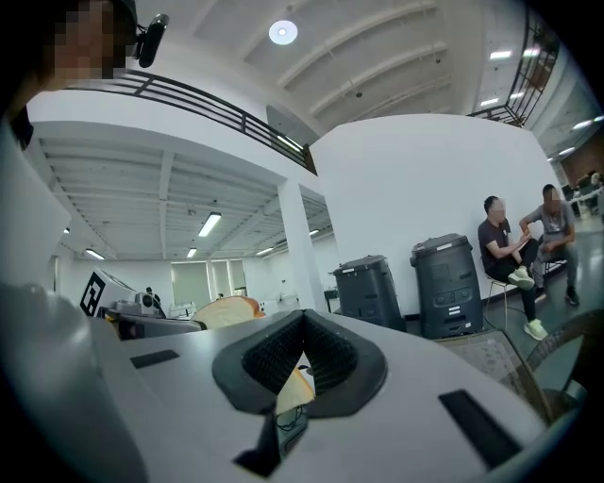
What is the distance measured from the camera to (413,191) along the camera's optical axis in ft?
5.58

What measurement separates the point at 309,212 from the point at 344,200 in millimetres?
1585

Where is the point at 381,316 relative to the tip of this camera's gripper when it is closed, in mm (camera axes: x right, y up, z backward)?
(772, -686, -1106)

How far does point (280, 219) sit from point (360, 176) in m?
2.38

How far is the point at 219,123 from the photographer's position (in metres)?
1.24

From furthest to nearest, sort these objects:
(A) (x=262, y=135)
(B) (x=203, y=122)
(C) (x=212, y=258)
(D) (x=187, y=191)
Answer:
(C) (x=212, y=258), (A) (x=262, y=135), (D) (x=187, y=191), (B) (x=203, y=122)

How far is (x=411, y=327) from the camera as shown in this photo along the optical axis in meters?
1.45

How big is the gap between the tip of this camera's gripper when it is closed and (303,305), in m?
1.70

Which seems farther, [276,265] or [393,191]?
[276,265]

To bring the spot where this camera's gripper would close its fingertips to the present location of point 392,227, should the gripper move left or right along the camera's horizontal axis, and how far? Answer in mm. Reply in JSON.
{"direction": "right", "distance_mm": 1311}

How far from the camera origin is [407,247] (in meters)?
1.77

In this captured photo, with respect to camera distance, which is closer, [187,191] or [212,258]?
[187,191]

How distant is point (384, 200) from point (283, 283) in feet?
17.46

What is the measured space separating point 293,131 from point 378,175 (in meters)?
4.44

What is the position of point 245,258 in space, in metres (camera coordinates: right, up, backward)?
(-2.544, -0.729, -6.008)

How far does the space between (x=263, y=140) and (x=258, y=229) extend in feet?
8.58

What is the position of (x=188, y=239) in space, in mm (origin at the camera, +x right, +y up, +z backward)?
(-3298, 66, -3443)

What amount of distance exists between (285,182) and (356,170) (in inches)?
50.71

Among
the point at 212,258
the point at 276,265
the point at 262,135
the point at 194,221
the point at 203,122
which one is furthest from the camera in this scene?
the point at 276,265

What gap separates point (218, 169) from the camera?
1.67m

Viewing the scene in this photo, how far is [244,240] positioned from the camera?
4808 millimetres

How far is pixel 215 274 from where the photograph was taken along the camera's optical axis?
520.2 centimetres

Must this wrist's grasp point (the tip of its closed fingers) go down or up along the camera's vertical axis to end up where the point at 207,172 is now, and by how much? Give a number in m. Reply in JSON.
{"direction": "up", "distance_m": 1.005}

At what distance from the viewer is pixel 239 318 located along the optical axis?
0.413 ft

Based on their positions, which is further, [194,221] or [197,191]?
[194,221]

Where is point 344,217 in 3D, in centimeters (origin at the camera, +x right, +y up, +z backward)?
(70.9, 41.4, -239.7)

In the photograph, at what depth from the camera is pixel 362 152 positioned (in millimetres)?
2185
